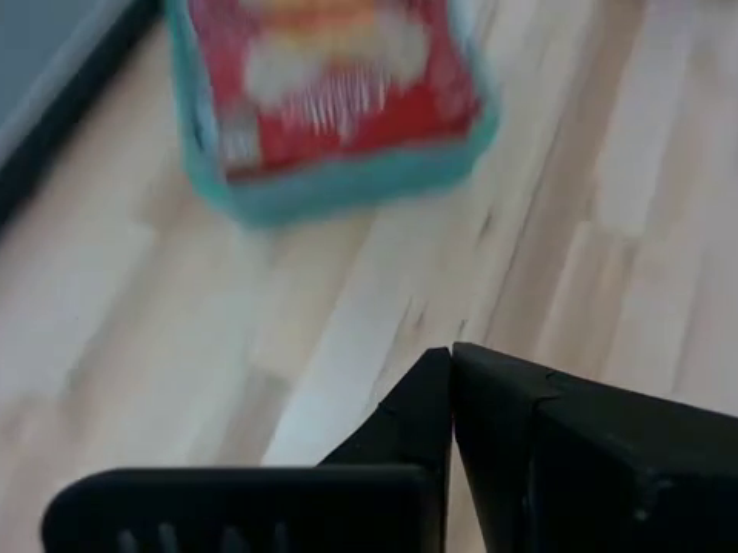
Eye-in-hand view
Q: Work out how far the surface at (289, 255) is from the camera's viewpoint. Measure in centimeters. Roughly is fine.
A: 34 cm
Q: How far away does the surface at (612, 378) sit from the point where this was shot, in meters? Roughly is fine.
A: 0.30 m
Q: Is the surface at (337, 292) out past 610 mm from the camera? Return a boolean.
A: false
